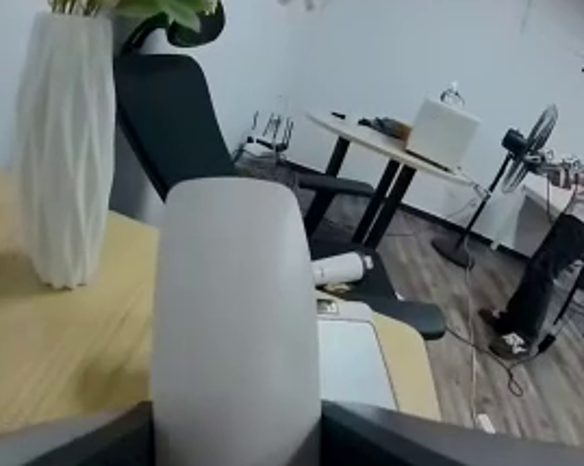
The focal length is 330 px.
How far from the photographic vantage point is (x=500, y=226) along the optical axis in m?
3.406

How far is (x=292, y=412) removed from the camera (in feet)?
0.257

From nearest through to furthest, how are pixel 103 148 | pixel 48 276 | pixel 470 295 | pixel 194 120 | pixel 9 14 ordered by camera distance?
pixel 103 148 → pixel 48 276 → pixel 9 14 → pixel 194 120 → pixel 470 295

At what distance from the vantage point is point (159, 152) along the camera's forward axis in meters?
0.502

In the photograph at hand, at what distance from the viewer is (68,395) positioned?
175 millimetres

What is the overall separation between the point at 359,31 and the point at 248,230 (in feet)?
11.009

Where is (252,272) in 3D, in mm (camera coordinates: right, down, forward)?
(-11, 11, 88)

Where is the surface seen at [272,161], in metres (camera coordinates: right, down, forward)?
(-0.127, -0.491, 2.210)

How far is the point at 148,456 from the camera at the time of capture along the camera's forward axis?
0.234 feet

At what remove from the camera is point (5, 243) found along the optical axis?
0.249 m

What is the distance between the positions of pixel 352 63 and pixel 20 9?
3066 millimetres

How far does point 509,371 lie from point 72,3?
2.289m

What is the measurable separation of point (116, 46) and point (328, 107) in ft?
9.165

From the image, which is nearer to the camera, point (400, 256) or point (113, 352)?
point (113, 352)

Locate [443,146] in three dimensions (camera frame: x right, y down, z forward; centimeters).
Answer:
(71.4, -40.4, 147.9)

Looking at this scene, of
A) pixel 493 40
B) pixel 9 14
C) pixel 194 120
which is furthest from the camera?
pixel 493 40

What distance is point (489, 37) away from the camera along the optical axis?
107.04 inches

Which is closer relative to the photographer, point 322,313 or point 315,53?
point 322,313

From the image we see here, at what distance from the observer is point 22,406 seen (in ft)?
0.500

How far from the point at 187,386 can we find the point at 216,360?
0.011m

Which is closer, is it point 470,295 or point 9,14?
point 9,14

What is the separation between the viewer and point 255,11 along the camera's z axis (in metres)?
1.460

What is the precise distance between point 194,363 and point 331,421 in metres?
0.040
